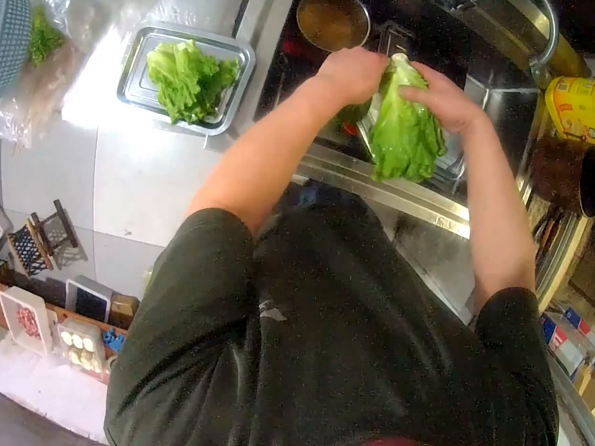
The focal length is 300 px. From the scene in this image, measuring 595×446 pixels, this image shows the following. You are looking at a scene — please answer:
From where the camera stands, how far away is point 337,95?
0.35 m

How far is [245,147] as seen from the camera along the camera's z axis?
31.1 centimetres

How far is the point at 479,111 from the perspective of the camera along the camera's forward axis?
0.31 m

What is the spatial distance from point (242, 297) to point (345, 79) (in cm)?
29.8

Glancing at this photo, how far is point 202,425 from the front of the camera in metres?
0.14

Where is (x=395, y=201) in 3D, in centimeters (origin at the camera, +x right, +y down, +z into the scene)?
(20.2, -4.6, 58.6)

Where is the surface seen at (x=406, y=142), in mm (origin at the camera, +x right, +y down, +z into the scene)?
(157, -115, 391)

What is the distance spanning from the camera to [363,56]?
0.37 metres

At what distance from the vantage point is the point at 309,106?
33.1cm

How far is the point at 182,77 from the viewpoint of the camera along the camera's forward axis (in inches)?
17.43

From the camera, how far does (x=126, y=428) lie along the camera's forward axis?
132 millimetres

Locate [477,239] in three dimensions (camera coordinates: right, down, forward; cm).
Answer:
(23.5, 1.6, 33.3)

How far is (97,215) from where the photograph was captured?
129.7 centimetres
